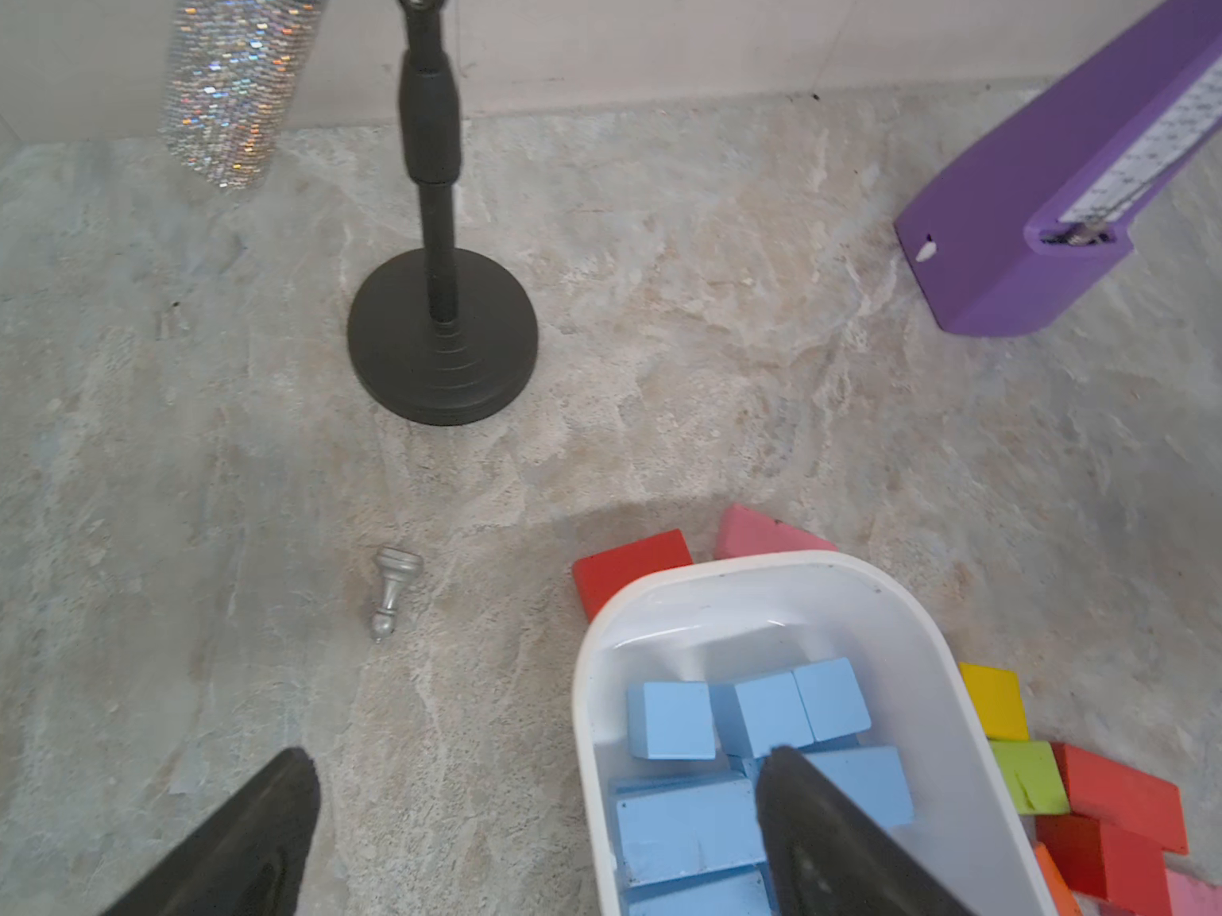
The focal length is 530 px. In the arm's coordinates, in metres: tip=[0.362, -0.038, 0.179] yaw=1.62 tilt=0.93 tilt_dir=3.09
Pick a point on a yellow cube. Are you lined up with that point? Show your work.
Yellow cube: at (988, 682)
Where the gripper would land if lowered vertically: (496, 750)
Error right in the image ~ 0.231 m
Error up in the image ~ 0.025 m
Image right, in the arm's axes = (cos(yaw), sin(yaw)) = (cos(1.62), sin(1.62)) = (-0.049, 0.999)
Image up, in the arm's axes = (-sin(yaw), cos(yaw)) = (-0.999, -0.049)
Move = error right * image right + error up * image up = 0.231 * (-0.049, 0.999) + 0.025 * (-0.999, -0.049) = (-0.036, 0.230) m
Target = tip + move = (0.362, -0.038) + (-0.036, 0.230) = (0.326, 0.192) m
Length of the move = sqrt((-0.036)**2 + 0.230**2) = 0.233 m
Lined up (within 0.02 m)? 0.233 >= 0.02, so no
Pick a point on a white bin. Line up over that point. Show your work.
White bin: at (729, 620)
Where the gripper would land if lowered vertically: (496, 750)
Error right in the image ~ 0.117 m
Error up in the image ~ 0.054 m
Image right, in the arm's axes = (cos(yaw), sin(yaw)) = (cos(1.62), sin(1.62)) = (-0.049, 0.999)
Image up, in the arm's axes = (-sin(yaw), cos(yaw)) = (-0.999, -0.049)
Move = error right * image right + error up * image up = 0.117 * (-0.049, 0.999) + 0.054 * (-0.999, -0.049) = (-0.060, 0.114) m
Target = tip + move = (0.362, -0.038) + (-0.060, 0.114) = (0.302, 0.076) m
Length of the move = sqrt((-0.060)**2 + 0.114**2) = 0.129 m
Lined up already (within 0.02 m)? 0.129 >= 0.02, so no
